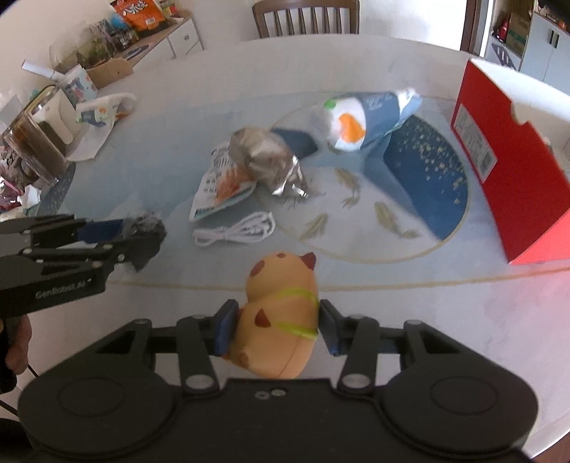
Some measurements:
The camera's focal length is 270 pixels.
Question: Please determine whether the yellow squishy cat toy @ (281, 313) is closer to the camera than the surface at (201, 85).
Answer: Yep

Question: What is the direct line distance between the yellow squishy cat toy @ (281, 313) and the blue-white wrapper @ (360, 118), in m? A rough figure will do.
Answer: 0.19 m

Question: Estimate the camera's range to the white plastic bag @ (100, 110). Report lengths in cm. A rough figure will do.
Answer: 36 cm

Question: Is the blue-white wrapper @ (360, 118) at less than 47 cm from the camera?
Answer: Yep

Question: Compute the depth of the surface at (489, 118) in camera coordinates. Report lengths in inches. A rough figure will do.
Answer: 7 in

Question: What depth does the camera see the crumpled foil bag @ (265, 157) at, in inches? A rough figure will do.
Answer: 9 in

